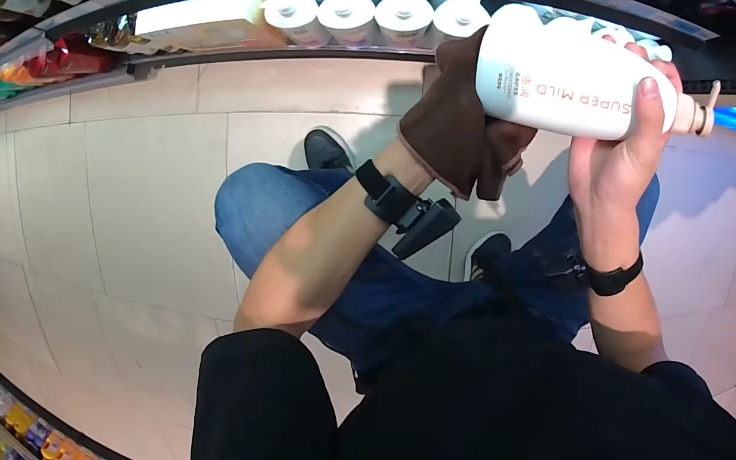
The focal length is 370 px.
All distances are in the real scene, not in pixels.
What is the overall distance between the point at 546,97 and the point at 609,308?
10.11 inches

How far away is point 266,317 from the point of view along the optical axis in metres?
0.342

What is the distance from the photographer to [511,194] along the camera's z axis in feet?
2.844

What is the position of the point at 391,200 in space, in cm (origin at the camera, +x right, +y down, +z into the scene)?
(2.1, -2.6, 32.8)

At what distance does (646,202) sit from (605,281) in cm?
32.0

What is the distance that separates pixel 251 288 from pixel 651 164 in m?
0.390

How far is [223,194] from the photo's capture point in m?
0.398

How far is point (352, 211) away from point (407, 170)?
0.198 feet

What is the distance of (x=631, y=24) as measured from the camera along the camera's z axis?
388mm

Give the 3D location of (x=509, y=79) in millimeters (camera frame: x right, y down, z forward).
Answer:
(106, -116, 250)

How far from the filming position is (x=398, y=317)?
0.506 metres

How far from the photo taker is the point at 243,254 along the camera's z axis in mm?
391

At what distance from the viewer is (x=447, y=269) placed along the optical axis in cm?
93.6

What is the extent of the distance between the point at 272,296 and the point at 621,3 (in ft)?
1.805

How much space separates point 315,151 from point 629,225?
2.238 ft

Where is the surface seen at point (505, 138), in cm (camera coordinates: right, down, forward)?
(12.2, -8.2, 30.3)

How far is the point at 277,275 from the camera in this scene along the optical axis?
0.344 metres

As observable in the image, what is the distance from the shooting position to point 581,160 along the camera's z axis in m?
0.281
